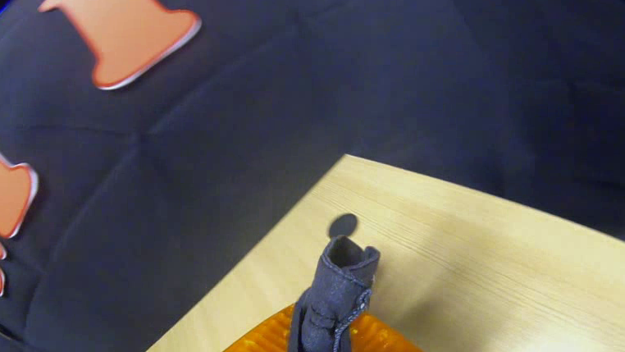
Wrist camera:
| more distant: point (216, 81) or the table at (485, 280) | point (216, 81) |
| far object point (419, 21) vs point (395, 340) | point (419, 21) |
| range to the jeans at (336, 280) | 10.0 cm |
